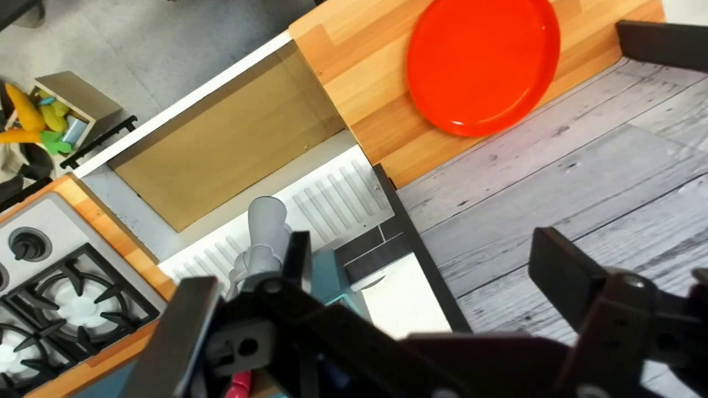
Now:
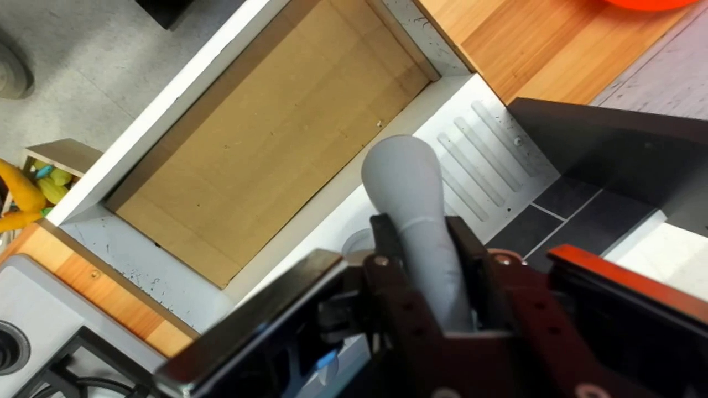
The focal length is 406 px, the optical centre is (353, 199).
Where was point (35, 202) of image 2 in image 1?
[36, 125]
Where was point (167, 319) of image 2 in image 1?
[140, 248]
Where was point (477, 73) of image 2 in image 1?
[357, 144]
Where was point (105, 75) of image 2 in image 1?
[109, 25]
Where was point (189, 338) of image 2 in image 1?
[153, 263]
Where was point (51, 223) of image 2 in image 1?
[76, 176]
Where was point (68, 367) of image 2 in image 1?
[75, 264]
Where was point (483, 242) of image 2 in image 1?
[345, 241]
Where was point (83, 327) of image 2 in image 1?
[87, 243]
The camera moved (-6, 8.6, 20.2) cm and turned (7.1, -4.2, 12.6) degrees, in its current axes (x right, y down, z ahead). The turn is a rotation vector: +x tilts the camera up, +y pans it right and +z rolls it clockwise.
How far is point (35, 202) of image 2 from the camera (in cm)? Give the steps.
Same point in image 1: (36, 125)
Lens distortion: small
With the camera's turn undone = (36, 125) rotated by (-7.1, 4.2, -12.6) degrees = (80, 242)
Disparity in x = 80 - 35 = 45 px
Pixels from centre = 80 - 353 = -273 px
Depth = (focal length * move right - pixels from centre * move ahead) / disparity = (406 * (-6) - (-273) * 20.2) / 45 = (-2436 - (-5514.6)) / 45 = 3078.6 / 45 = 68.4 cm
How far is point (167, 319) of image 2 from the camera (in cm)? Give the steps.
Same point in image 1: (140, 248)
Lens distortion: small
With the camera's turn undone = (140, 248) rotated by (-7.1, 4.2, -12.6) degrees = (192, 340)
Disparity in x = 192 - 167 = 25 px
Pixels from centre = 192 - 353 = -161 px
Depth = (focal length * move right - pixels from centre * move ahead) / disparity = (406 * (-6) - (-161) * 20.2) / 25 = (-2436 - (-3252.2)) / 25 = 816.2 / 25 = 32.6 cm
